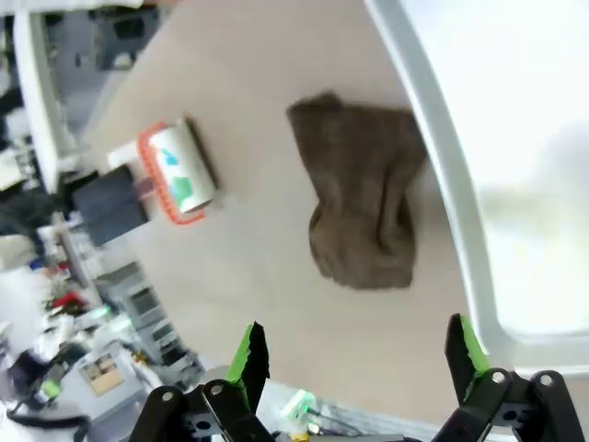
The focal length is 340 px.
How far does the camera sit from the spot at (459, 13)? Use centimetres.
about 16.9 cm
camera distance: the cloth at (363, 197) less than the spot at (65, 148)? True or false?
true
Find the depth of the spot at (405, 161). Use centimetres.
about 23.3 cm
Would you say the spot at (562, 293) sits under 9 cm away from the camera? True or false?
false
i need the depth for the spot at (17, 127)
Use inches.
about 129.5 in
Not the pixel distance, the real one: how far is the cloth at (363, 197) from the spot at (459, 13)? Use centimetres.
about 15.5 cm
